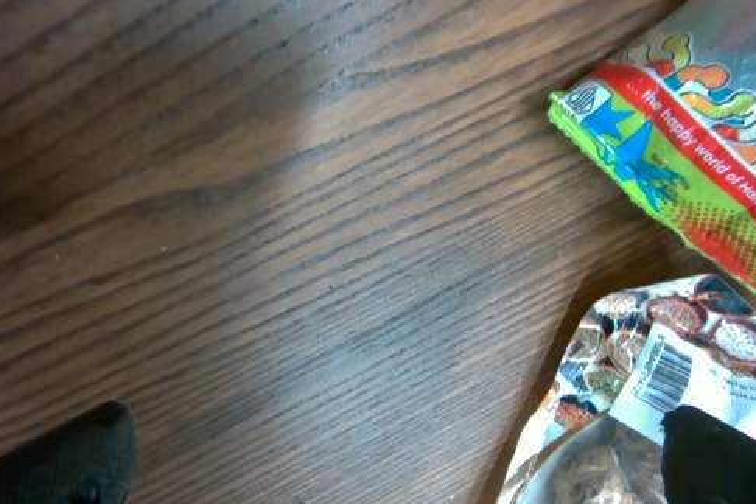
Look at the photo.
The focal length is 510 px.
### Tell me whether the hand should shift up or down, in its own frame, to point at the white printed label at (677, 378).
down

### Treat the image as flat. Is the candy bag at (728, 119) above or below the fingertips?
above

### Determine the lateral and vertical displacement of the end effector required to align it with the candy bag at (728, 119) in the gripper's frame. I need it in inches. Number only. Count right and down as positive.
[+3.5, -1.8]

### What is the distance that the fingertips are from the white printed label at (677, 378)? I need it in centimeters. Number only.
12.6

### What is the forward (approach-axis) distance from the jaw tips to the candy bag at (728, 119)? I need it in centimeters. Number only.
6.5

